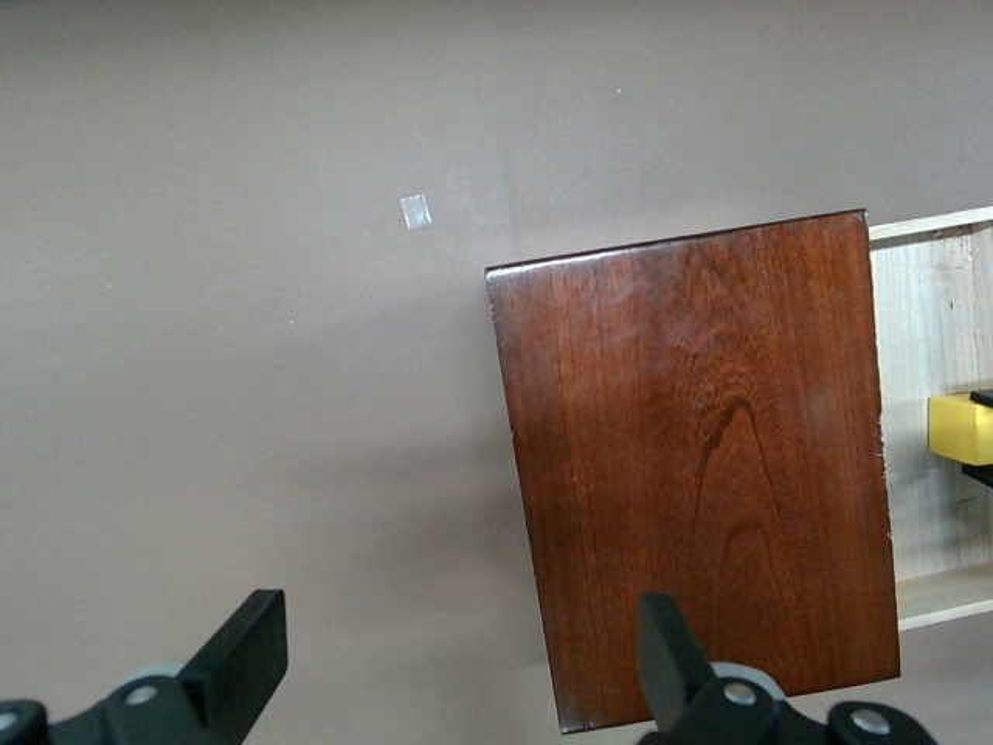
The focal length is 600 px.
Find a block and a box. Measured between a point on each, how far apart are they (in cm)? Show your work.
Block: at (962, 429), depth ≈ 48.2 cm
Box: at (698, 466), depth ≈ 41.4 cm
Gap across the image ≈ 23.8 cm
Depth gap = 48.2 − 41.4 = 6.8 cm
Straight-line distance = √(gap across the image² + depth gap²) = √(23.8² + 6.8²) = 24.8 cm
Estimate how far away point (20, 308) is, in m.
0.593
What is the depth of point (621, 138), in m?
0.586
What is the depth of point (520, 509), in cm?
63.0
